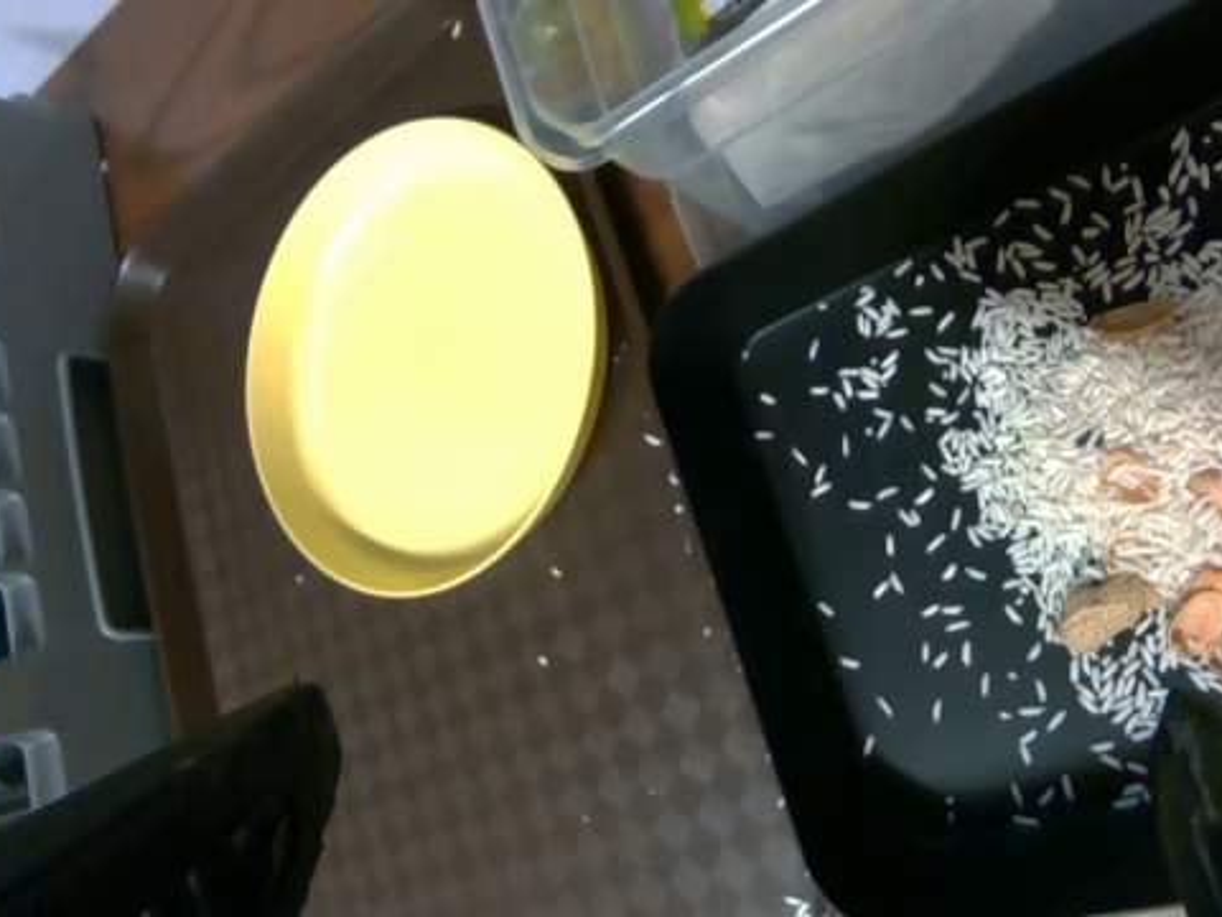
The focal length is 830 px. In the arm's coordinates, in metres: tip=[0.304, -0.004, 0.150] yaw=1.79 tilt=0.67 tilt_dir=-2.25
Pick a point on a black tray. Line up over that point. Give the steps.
Black tray: pixel (920, 849)
Going straight down, the gripper lands at: (982, 618)
Offset right in the picture ~ -0.018 m
Offset up in the picture ~ -0.068 m
Picture right, in the arm's axes = (cos(yaw), sin(yaw)) = (cos(1.79), sin(1.79)) = (-0.217, 0.976)
Picture up, in the arm's axes = (-sin(yaw), cos(yaw)) = (-0.976, -0.217)
Move = offset right * picture right + offset up * picture up = -0.018 * (-0.217, 0.976) + (-0.068) * (-0.976, -0.217) = (0.070, -0.003) m
New position = tip + move = (0.304, -0.004) + (0.070, -0.003) = (0.374, -0.007) m
Length of the move = sqrt(0.070**2 + (-0.003)**2) = 0.070 m
Lined up before moving (within 0.02 m)? 0.070 >= 0.02, so no
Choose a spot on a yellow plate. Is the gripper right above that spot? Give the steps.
Yellow plate: pixel (426, 342)
Going straight down, the gripper lands at: (982, 618)
Offset right in the picture ~ -0.214 m
Offset up in the picture ~ 0.098 m
Picture right, in the arm's axes = (cos(yaw), sin(yaw)) = (cos(1.79), sin(1.79)) = (-0.217, 0.976)
Picture up, in the arm's axes = (-sin(yaw), cos(yaw)) = (-0.976, -0.217)
Move = offset right * picture right + offset up * picture up = -0.214 * (-0.217, 0.976) + 0.098 * (-0.976, -0.217) = (-0.049, -0.230) m
New position = tip + move = (0.304, -0.004) + (-0.049, -0.230) = (0.255, -0.234) m
Length of the move = sqrt((-0.049)**2 + (-0.230)**2) = 0.235 m
Lined up (within 0.02 m)? 0.235 >= 0.02, so no
